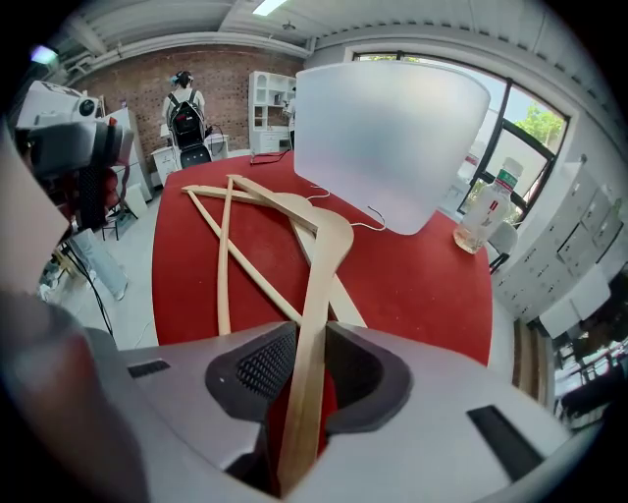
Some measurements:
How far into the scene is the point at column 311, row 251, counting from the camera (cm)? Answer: 16.2 centimeters
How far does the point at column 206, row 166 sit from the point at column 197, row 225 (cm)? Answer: 37.5 centimeters
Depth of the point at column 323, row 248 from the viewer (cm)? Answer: 15.3 centimeters
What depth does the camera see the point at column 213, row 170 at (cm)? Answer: 37.6 centimeters
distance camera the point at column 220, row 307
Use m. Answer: 0.113 meters
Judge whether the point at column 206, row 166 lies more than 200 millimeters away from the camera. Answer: Yes
